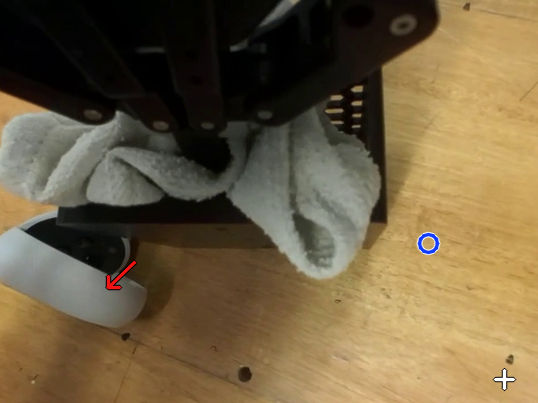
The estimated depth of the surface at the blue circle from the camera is 268 millimetres.
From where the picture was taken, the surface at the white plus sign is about 245 millimetres away.
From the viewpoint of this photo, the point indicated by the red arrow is 231 millimetres away.
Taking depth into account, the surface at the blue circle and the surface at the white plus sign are 92 millimetres apart.
